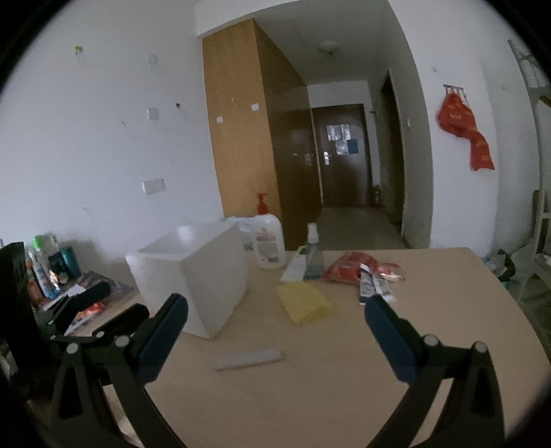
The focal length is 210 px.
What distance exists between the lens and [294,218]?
7.290 ft

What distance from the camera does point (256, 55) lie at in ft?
4.44

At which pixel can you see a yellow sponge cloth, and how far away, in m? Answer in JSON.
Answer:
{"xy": [303, 302], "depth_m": 0.367}

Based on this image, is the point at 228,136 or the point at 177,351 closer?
the point at 177,351

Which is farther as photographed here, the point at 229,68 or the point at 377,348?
the point at 229,68

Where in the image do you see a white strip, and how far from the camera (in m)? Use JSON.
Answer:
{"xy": [248, 358], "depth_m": 0.278}

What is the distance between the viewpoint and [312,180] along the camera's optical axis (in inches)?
127.44

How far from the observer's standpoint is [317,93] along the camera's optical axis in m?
3.36

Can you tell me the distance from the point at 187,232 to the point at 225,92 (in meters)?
1.71

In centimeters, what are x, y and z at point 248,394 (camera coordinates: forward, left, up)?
(22.0, 3.6, -21.0)

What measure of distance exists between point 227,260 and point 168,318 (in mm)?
300

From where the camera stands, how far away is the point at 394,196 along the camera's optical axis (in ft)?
8.35

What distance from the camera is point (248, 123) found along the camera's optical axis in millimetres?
1623

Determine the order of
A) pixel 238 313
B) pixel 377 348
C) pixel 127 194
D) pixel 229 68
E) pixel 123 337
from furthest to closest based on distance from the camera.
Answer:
pixel 229 68, pixel 127 194, pixel 238 313, pixel 377 348, pixel 123 337

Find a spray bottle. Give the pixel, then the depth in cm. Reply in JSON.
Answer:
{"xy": [312, 255], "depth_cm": 46.0}

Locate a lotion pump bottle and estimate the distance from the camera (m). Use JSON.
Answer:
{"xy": [269, 245], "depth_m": 0.525}

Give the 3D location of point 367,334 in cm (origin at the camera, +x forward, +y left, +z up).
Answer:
(28.9, -14.7, -15.9)

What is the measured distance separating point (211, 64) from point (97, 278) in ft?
6.64

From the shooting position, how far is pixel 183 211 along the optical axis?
1.50m

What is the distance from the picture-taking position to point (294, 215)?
222.3cm

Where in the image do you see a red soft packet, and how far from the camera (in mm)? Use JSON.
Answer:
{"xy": [351, 267], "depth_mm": 427}

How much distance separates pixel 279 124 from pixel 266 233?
167.0 centimetres
